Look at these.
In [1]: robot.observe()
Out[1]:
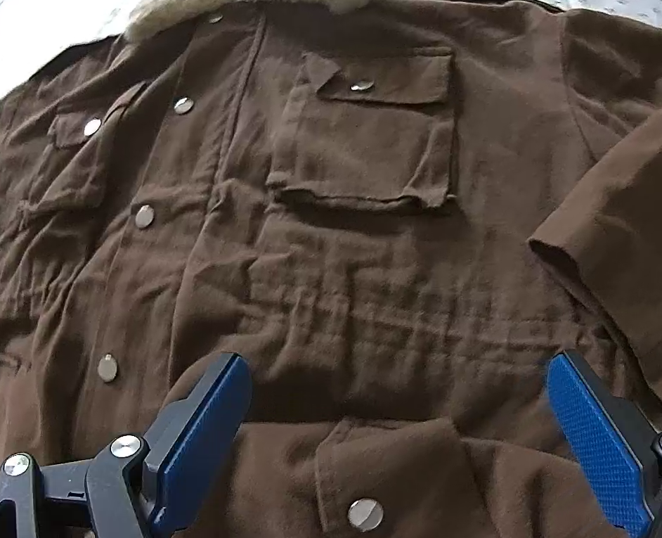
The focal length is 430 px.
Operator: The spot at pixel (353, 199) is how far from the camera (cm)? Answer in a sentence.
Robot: The distance between the lens and the spot at pixel (353, 199) is 24.4 cm.
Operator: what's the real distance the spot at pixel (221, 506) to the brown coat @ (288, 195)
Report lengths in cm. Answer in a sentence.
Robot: Measured in 3D, the distance from the spot at pixel (221, 506) to the brown coat @ (288, 195) is 17.6 cm.
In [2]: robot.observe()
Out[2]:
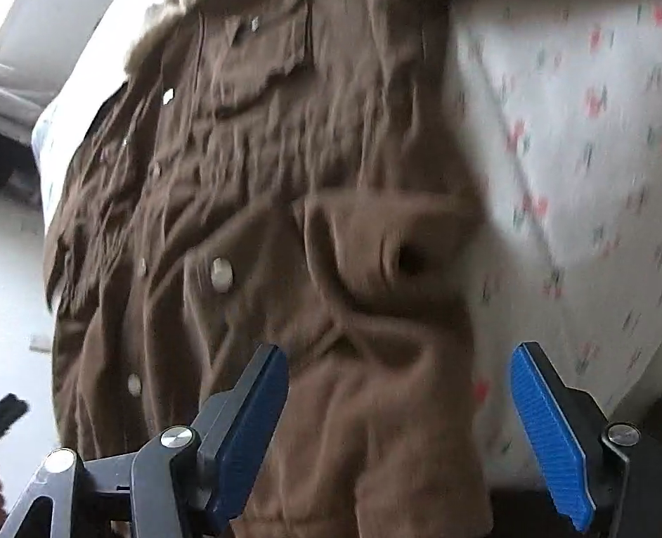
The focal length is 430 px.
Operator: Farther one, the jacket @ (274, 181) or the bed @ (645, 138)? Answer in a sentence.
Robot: Between the bed @ (645, 138) and the jacket @ (274, 181), the one that lies farther from the camera is the jacket.
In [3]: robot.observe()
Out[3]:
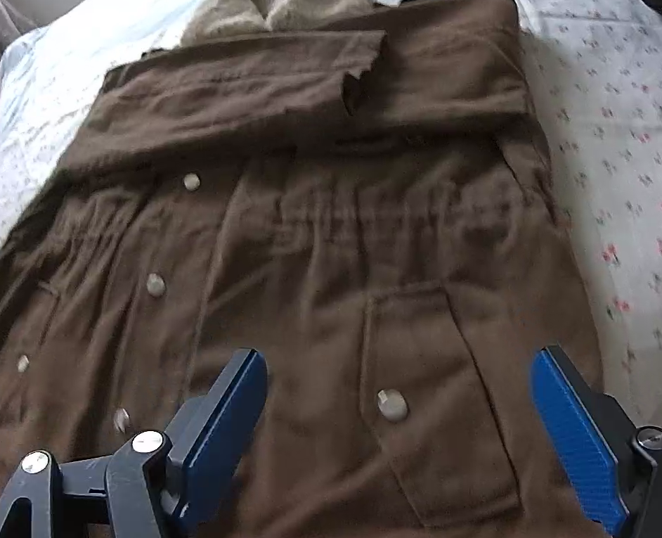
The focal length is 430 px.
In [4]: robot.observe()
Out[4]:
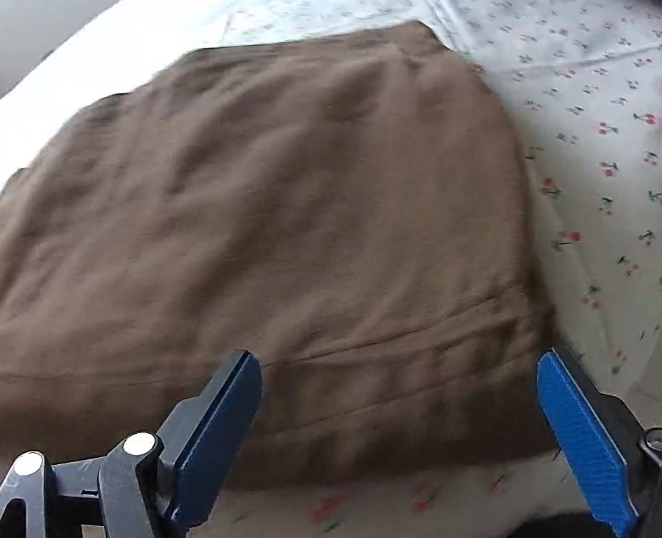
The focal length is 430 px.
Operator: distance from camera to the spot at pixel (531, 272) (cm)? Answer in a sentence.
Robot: The distance from the camera to the spot at pixel (531, 272) is 16.9 cm.
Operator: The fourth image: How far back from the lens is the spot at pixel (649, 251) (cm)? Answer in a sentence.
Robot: The photo places the spot at pixel (649, 251) at a depth of 19.5 cm.
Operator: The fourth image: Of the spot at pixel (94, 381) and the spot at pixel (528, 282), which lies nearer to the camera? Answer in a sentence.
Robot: Of the spot at pixel (94, 381) and the spot at pixel (528, 282), the lower depth value goes to the spot at pixel (528, 282).
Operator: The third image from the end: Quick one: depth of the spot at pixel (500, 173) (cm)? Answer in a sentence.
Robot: From the lens, the spot at pixel (500, 173) is about 18.4 cm away.
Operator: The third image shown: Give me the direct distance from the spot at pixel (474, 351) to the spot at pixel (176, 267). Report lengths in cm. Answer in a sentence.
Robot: The spot at pixel (474, 351) and the spot at pixel (176, 267) are 22.3 cm apart.
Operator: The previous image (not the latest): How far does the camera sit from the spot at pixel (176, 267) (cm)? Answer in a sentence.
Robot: The spot at pixel (176, 267) is at a depth of 32.0 cm.
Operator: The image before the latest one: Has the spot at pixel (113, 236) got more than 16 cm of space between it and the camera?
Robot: Yep.
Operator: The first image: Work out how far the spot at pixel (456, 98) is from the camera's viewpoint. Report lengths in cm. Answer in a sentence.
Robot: The spot at pixel (456, 98) sits 25.8 cm from the camera.
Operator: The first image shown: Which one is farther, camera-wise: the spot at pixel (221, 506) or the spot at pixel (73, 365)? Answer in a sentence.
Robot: Checking the spot at pixel (221, 506) against the spot at pixel (73, 365), the farther from the camera turns out to be the spot at pixel (73, 365).
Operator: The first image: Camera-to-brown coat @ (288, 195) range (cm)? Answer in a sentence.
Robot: The distance between the lens and the brown coat @ (288, 195) is 25.6 cm.
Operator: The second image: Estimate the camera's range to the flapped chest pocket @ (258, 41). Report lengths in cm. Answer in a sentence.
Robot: Along the camera's viewing axis, the flapped chest pocket @ (258, 41) is 32.1 cm out.
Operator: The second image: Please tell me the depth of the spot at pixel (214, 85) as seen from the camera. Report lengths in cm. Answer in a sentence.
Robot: The spot at pixel (214, 85) sits 35.4 cm from the camera.
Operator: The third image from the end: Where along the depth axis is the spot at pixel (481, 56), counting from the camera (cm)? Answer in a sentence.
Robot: The spot at pixel (481, 56) sits 19.7 cm from the camera.
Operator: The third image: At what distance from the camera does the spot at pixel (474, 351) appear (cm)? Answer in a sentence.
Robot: The z-distance from the camera to the spot at pixel (474, 351) is 23.1 cm.
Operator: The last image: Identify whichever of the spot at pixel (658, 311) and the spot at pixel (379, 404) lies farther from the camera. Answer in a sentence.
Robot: Looking at the spot at pixel (658, 311) and the spot at pixel (379, 404), the one further back is the spot at pixel (658, 311).
